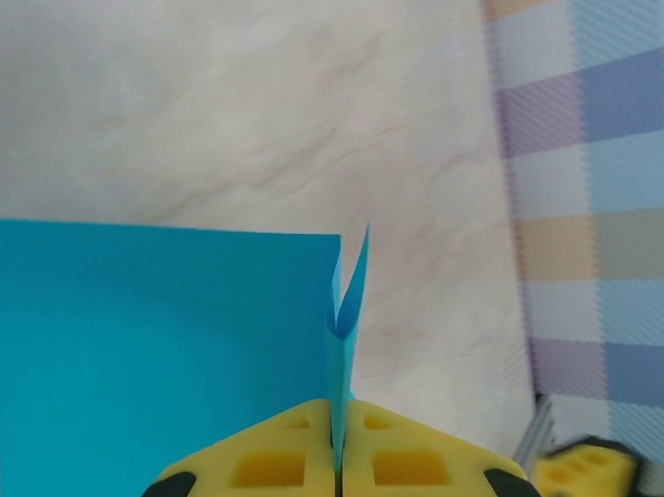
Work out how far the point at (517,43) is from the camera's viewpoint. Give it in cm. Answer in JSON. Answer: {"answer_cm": 55.4}
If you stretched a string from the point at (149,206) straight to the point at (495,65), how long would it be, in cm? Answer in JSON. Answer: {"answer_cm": 53.7}
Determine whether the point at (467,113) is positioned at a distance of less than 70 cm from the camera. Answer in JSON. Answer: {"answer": true}
